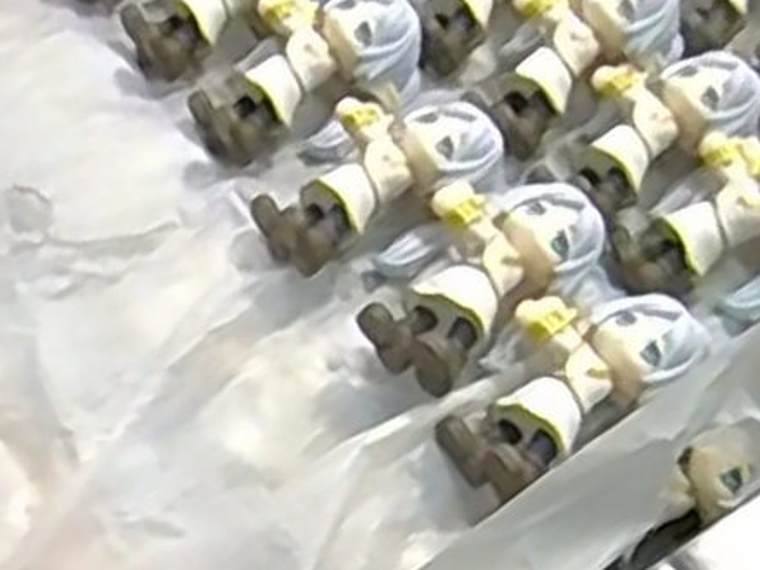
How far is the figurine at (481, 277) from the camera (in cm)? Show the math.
Edge pixels: (384, 366), (591, 201)
True span ≈ 6.1 cm
Span in the image = √((591 − 384)² + (366 − 201)²) = 265 px
Focal length ≈ 1330 px
Distance from the camera = focal length × true span / span in the image = 1330 × 6.1 / 265 = 30.6 cm
